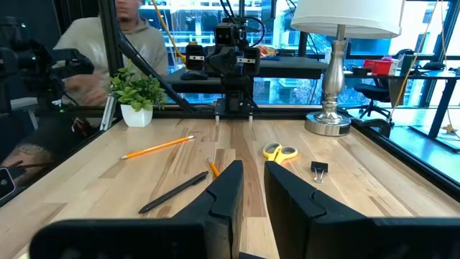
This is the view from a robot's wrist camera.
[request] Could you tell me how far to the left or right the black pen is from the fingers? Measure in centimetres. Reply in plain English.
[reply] Measured sideways from the fingers, the position of the black pen is 7.5 cm left.
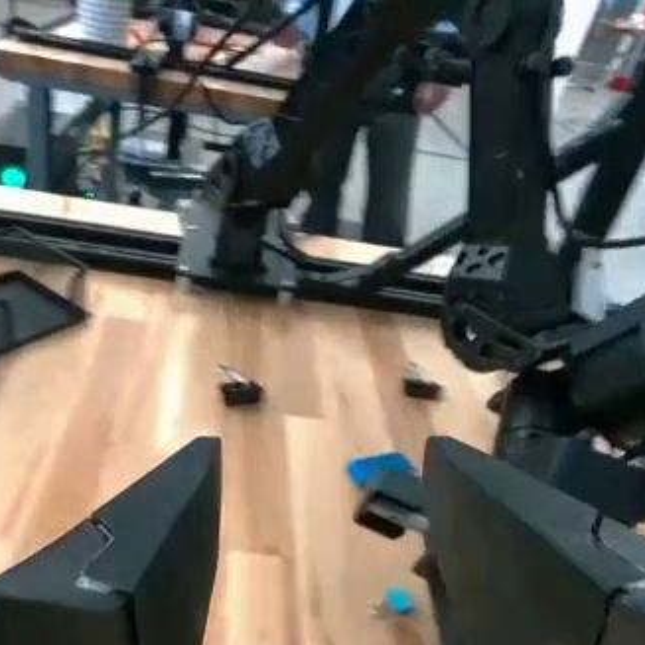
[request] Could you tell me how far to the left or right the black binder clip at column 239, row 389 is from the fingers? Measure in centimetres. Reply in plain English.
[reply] Measured sideways from the fingers, the position of the black binder clip at column 239, row 389 is 4.2 cm left.
